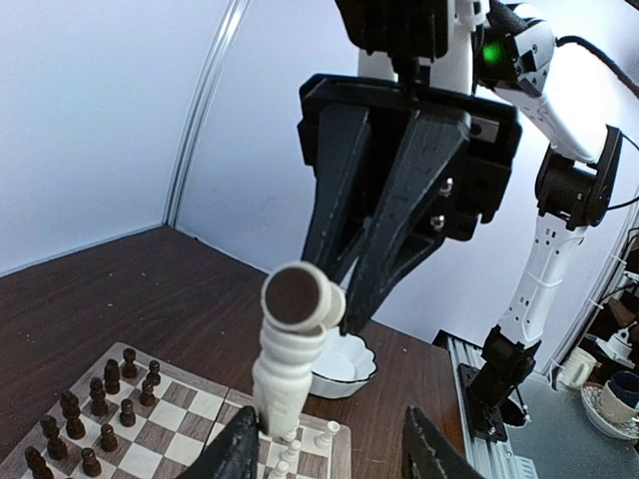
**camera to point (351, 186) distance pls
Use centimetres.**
around 11.8 cm

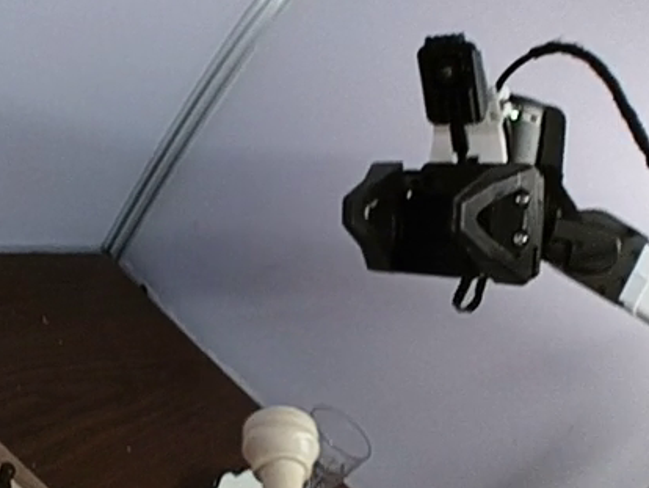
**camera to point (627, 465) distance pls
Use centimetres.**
around 57.4 cm

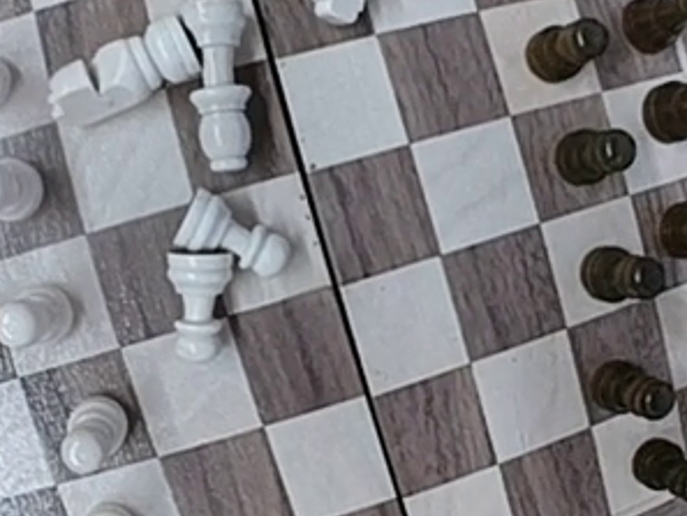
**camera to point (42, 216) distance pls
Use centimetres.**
around 19.4 cm

